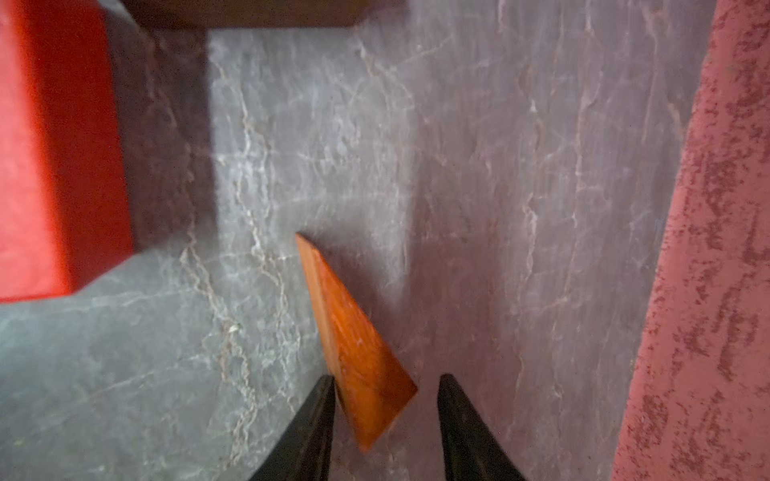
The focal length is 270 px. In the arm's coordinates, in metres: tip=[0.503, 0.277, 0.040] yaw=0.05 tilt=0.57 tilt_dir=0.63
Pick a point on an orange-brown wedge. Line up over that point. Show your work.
Orange-brown wedge: at (375, 386)
Going straight down, the gripper lands at: (358, 356)
Offset right in the picture: about -0.008 m (measured parallel to the ground, though from here the point appears right of the landing spot)
Offset up in the picture: about 0.009 m (measured parallel to the ground, though from here the point appears below the landing spot)
Picture right, in the arm's axes = (cos(yaw), sin(yaw)) = (cos(0.05), sin(0.05)) = (0.999, 0.050)
Picture up, in the arm's axes = (-sin(yaw), cos(yaw)) = (-0.050, 0.999)
Move = offset right * picture right + offset up * picture up = -0.008 * (0.999, 0.050) + 0.009 * (-0.050, 0.999) = (-0.008, 0.009) m
New position = tip + move = (0.503, 0.277) + (-0.008, 0.009) = (0.495, 0.286) m
Length of the move = sqrt((-0.008)^2 + 0.009^2) = 0.012 m
Lined up before the move (within 0.02 m)? 0.012 < 0.02, so yes
